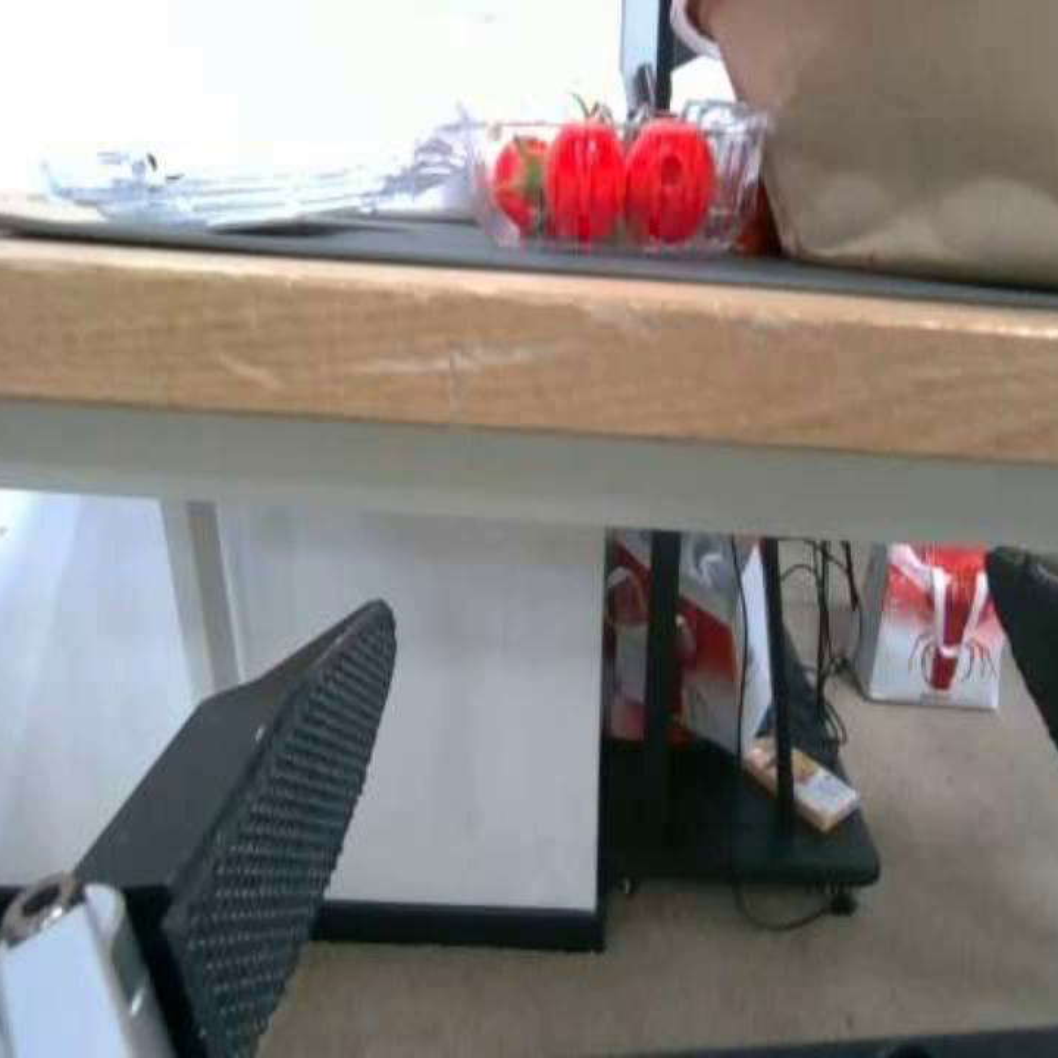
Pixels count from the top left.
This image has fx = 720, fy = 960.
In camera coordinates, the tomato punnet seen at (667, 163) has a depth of 8 inches.
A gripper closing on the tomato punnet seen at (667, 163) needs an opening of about 1 inch.
